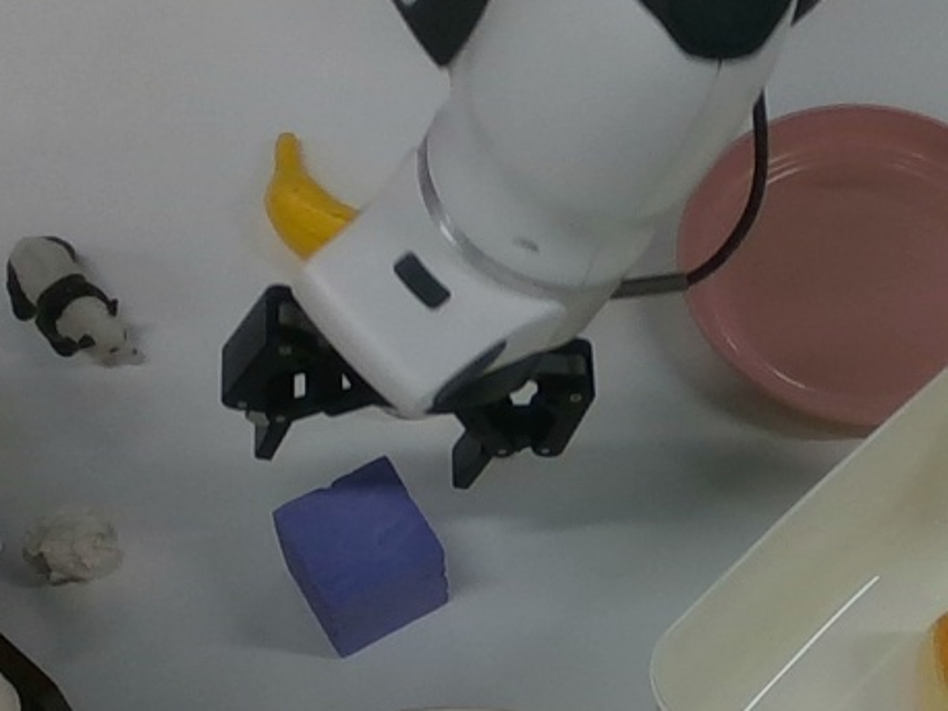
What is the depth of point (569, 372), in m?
0.769
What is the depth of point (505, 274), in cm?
63.0
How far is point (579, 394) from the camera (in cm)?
76.8
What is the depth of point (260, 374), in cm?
73.9
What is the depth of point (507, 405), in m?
0.813
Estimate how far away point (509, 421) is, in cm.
80.9
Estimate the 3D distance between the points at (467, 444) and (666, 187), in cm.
26.6
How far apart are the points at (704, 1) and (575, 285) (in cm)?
12.7
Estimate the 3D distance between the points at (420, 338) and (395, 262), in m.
0.029
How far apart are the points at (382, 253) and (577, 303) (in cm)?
7.0
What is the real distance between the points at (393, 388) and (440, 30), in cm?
11.9
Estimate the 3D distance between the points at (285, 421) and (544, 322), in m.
0.174
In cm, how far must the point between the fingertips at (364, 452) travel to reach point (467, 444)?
4.7
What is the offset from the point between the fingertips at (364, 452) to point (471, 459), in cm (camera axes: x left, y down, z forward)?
-4.9, 0.3, -0.2
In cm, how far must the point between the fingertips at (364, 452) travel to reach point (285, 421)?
6.2
